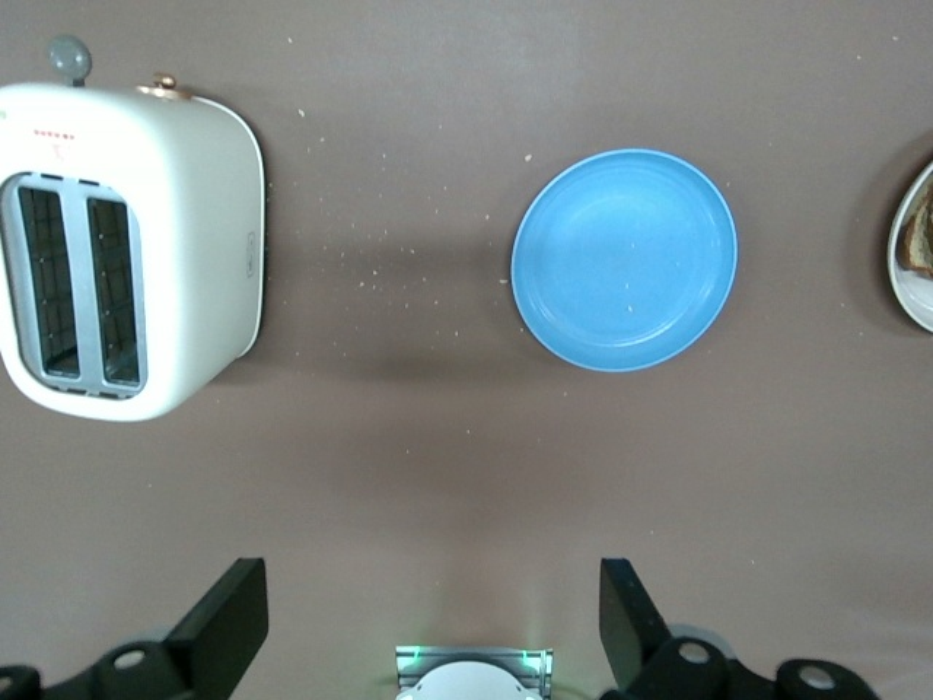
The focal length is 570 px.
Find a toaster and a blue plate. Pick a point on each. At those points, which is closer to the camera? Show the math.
Toaster: pixel (134, 197), depth ~ 34.7 cm
Blue plate: pixel (627, 251), depth ~ 51.5 cm
Depths: 34.7 < 51.5
Closer: toaster
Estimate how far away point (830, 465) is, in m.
0.600
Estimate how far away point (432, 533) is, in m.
0.639
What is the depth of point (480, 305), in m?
0.540
